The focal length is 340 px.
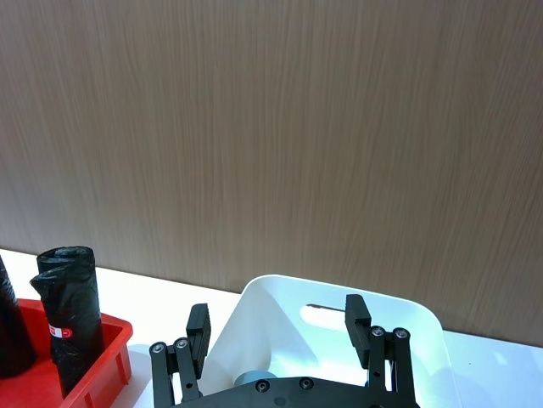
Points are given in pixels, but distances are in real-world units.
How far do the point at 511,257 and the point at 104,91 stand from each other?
546 mm

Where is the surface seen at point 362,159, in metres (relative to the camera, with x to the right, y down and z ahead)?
(0.108, -0.053, 0.390)

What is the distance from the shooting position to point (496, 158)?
354mm

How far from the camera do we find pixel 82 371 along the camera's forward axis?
33.2cm

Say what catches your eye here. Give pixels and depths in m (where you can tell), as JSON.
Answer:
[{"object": "pale blue lid", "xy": [255, 376]}, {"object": "white box", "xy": [280, 285], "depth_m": 0.373}]

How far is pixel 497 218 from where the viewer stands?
38.0 centimetres

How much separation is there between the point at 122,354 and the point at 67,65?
1.189ft

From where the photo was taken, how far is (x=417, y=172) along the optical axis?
381 mm

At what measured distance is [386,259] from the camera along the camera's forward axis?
438 mm

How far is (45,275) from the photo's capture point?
11.57 inches

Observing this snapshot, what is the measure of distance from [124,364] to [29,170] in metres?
0.351

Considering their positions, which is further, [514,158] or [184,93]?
[184,93]

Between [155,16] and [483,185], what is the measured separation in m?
0.415

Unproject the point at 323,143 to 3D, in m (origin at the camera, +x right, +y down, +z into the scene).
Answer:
(0.063, -0.072, 0.393)

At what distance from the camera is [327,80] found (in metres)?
0.362

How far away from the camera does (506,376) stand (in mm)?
400

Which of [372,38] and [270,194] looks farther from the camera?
[270,194]

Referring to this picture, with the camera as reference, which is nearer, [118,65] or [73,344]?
[73,344]
